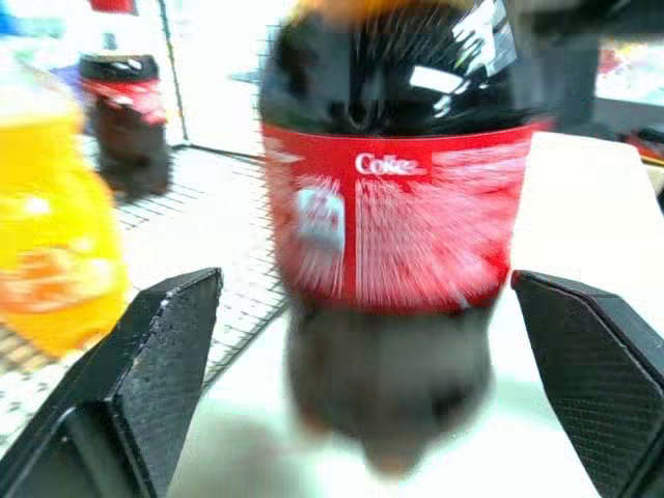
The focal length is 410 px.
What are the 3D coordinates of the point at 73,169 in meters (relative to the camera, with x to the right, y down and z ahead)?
(-0.110, -0.035, 0.173)

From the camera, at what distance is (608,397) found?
67 mm

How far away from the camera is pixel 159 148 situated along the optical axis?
32.1 centimetres

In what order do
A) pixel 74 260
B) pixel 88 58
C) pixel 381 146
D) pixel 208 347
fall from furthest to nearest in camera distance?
pixel 88 58
pixel 74 260
pixel 208 347
pixel 381 146

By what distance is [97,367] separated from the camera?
0.199 ft

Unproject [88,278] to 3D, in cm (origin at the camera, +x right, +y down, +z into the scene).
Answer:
(-10.9, 1.2, 18.3)

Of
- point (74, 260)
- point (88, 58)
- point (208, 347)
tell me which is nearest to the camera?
point (208, 347)

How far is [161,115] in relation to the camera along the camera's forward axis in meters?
0.31

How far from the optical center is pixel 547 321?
0.09 m

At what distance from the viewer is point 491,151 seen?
0.08 m

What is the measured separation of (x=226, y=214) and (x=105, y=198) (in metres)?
0.14

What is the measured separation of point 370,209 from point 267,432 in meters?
0.13

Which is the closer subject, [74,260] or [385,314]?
[385,314]

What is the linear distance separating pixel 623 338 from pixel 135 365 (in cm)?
7.7

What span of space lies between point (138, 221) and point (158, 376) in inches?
10.74

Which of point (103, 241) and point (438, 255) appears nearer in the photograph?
point (438, 255)

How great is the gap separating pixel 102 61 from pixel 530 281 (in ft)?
1.02

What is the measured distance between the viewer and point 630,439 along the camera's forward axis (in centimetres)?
6.2

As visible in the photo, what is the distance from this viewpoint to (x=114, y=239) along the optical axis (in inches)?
7.71

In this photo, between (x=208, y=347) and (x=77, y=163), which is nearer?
(x=208, y=347)

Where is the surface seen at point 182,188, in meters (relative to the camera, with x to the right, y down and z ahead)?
(-0.132, -0.056, 0.363)

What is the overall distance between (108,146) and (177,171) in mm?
92

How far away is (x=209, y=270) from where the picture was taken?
0.311 ft
